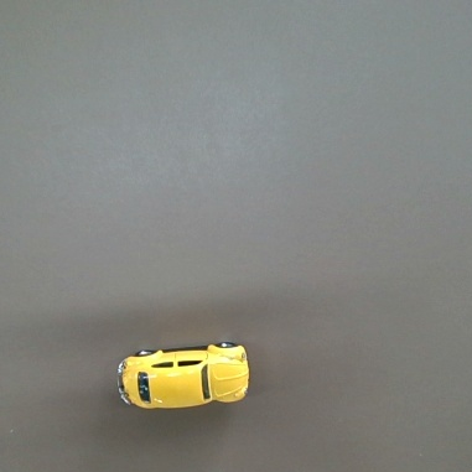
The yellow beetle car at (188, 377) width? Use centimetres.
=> 4.8 cm
